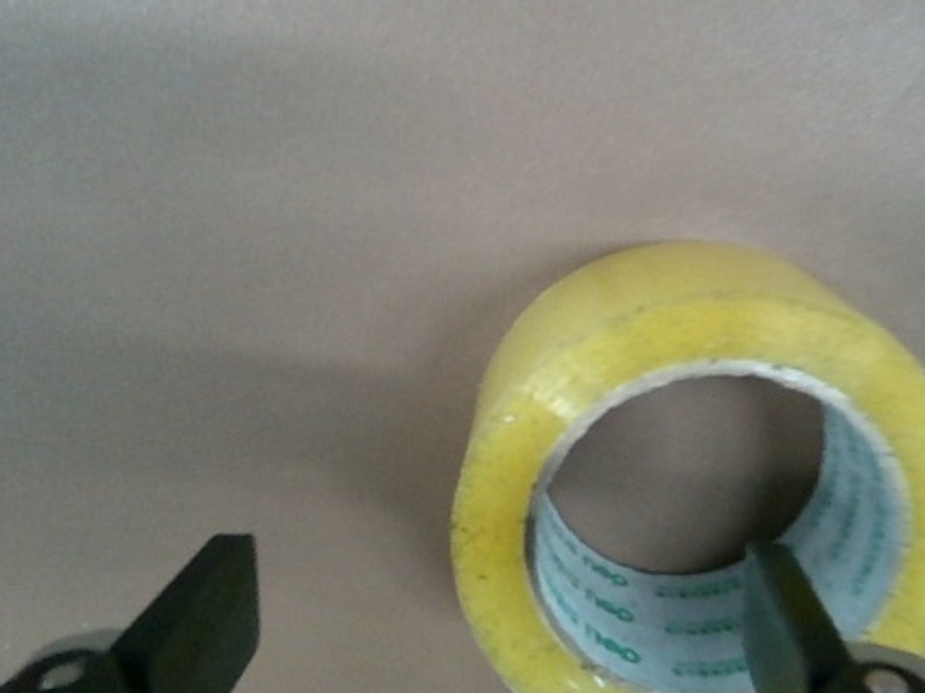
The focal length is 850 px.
gripper has to go left to reach the tape at pixel (718, 490)? Answer: No
Is the gripper going to be short of the tape at pixel (718, 490) even after moving 4 centimeters in the direction it points? Answer: Yes
